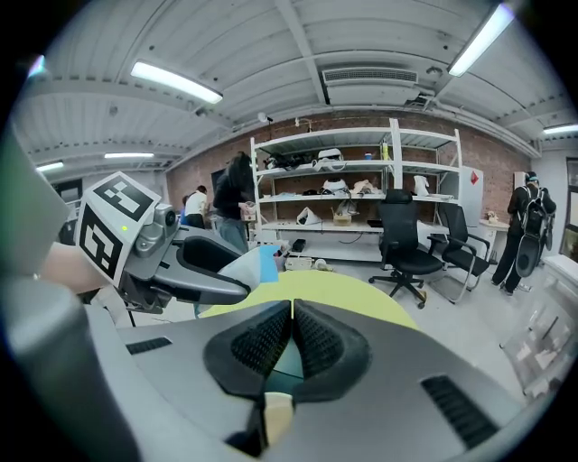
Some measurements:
**Question:** I'd like the distance from the camera to the point at (400,134). Tell me briefly.
**Answer:** 1.29 meters.

**Question:** I'd like the distance from the camera to the point at (314,139). Tell me briefly.
**Answer:** 1.70 meters.

**Question:** I'd like the distance from the camera to the point at (379,210). Tell me briefly.
**Answer:** 1.46 meters.

